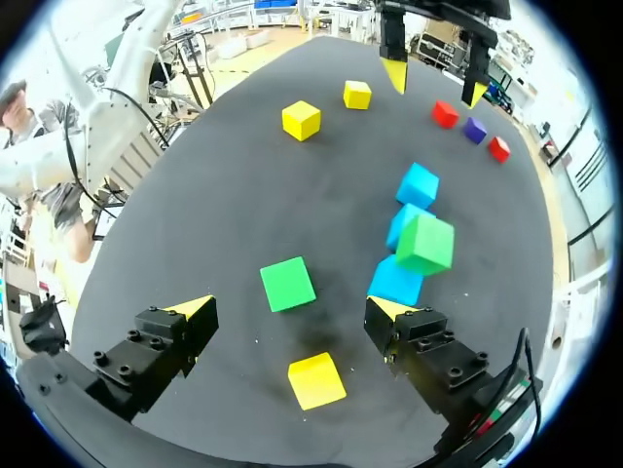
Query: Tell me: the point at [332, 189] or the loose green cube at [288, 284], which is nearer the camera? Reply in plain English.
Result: Going with the loose green cube at [288, 284].
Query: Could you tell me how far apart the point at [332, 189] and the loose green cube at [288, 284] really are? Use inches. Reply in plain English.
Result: The distance is about 4.0 inches.
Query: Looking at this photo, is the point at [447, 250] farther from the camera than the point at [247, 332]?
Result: nope
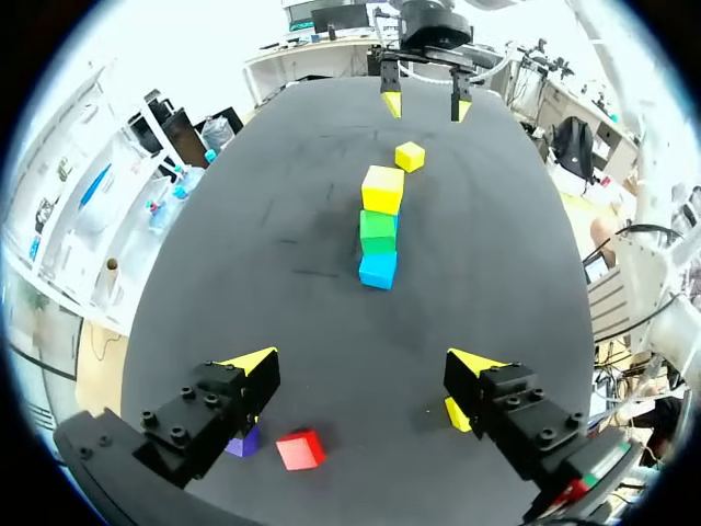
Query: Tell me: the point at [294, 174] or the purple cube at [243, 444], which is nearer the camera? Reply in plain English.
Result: Going with the purple cube at [243, 444].
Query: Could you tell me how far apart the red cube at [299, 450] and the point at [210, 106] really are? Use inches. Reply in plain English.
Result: The distance is about 109.8 inches.
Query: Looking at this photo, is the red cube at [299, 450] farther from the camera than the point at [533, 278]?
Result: nope
